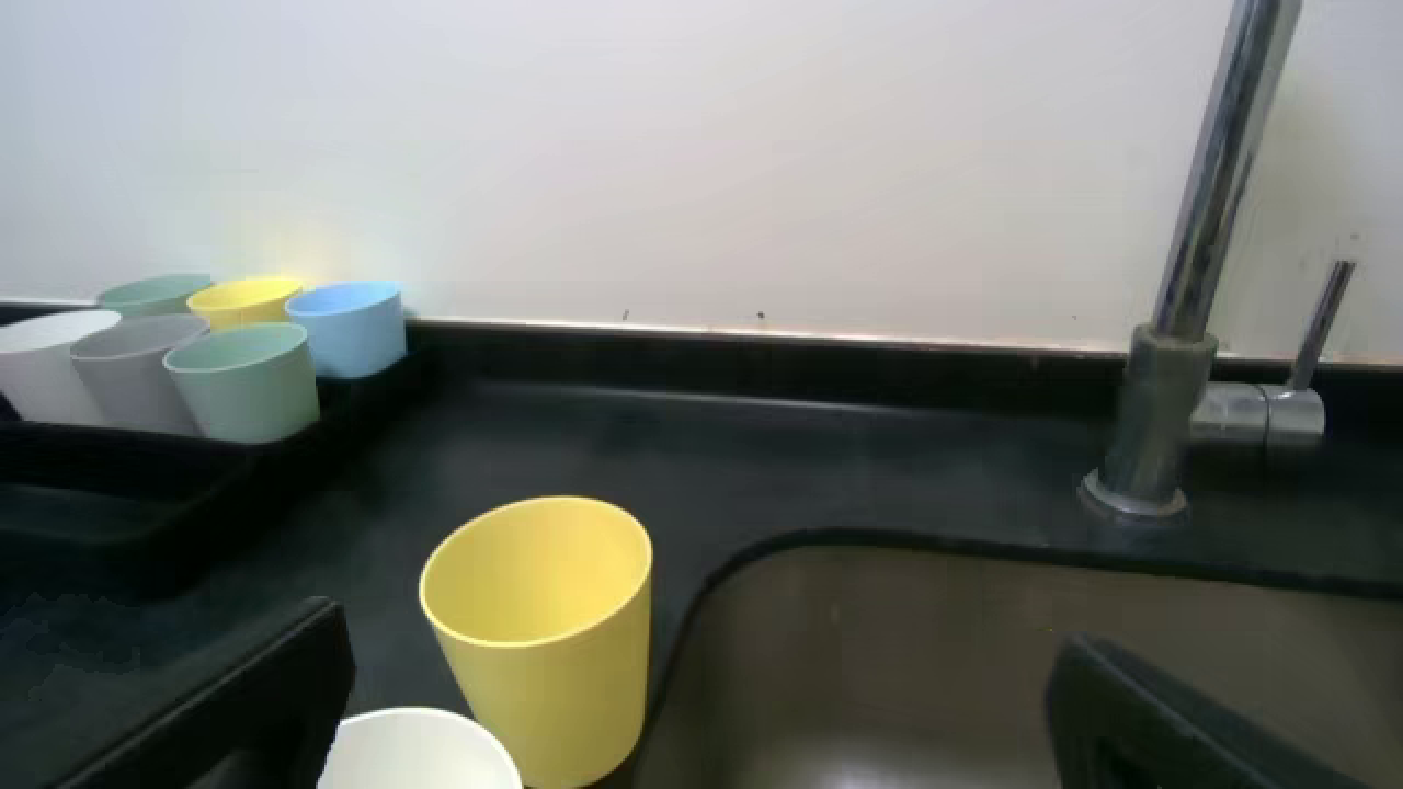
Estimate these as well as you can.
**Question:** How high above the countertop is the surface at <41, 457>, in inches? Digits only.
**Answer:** 0.6

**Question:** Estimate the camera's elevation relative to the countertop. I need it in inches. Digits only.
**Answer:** 9.7

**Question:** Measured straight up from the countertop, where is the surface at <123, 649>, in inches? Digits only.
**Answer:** 0.0

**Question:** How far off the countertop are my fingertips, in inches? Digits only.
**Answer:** 6.7

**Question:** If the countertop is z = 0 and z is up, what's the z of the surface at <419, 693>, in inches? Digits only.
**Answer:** 0.0

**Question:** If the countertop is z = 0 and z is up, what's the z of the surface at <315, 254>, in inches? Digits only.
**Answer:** 3.6

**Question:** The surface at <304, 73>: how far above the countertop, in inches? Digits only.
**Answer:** 8.8

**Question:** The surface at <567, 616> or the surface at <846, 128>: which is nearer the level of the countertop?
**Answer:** surface at <567, 616>

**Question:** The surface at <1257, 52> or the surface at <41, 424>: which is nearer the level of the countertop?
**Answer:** surface at <41, 424>

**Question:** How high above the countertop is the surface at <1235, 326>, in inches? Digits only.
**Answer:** 2.3

